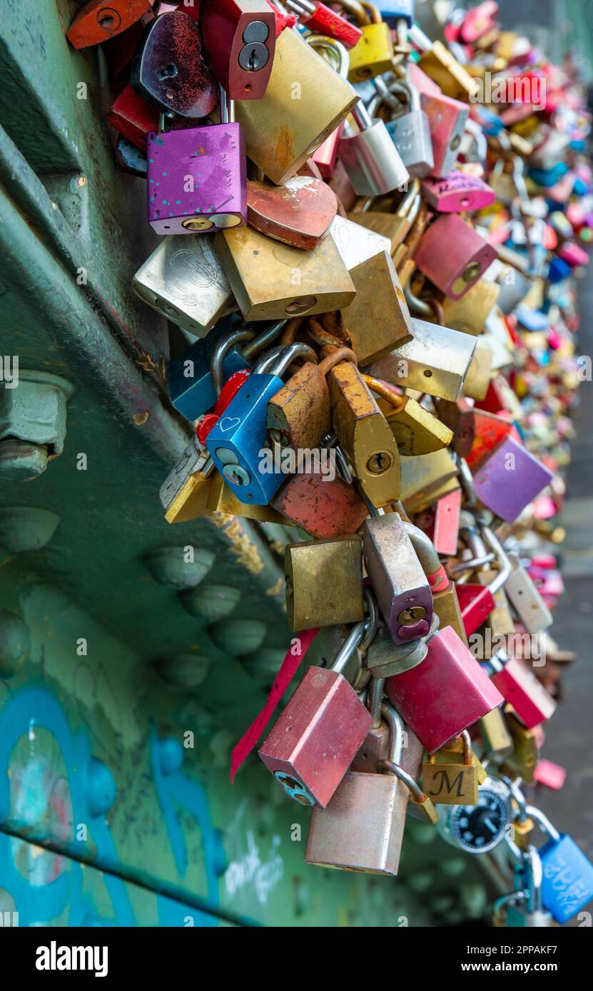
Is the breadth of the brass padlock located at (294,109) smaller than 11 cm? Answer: yes
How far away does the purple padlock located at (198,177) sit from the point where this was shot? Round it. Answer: 57 cm
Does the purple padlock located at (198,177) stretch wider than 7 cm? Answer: no
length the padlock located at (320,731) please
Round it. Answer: 7 cm
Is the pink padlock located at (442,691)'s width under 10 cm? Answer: yes
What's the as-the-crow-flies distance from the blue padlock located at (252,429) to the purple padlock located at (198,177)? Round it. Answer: 9 cm
